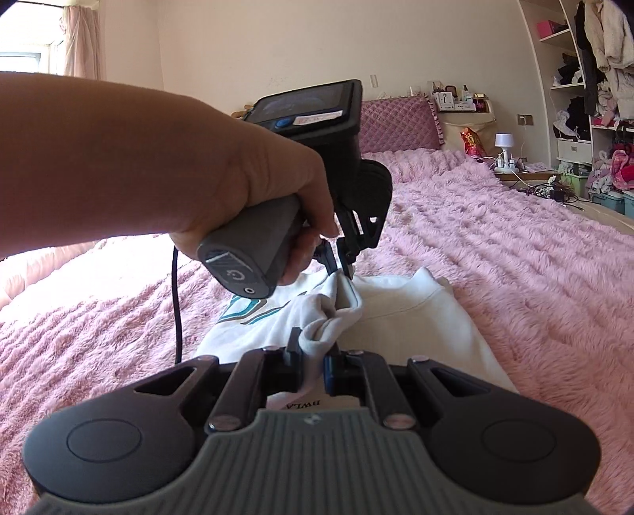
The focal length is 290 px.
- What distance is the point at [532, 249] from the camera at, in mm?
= 406
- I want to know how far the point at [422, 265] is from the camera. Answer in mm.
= 459
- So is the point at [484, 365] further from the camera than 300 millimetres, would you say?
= Nope.
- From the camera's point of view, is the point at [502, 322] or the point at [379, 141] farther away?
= point at [379, 141]
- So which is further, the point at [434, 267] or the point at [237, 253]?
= point at [434, 267]
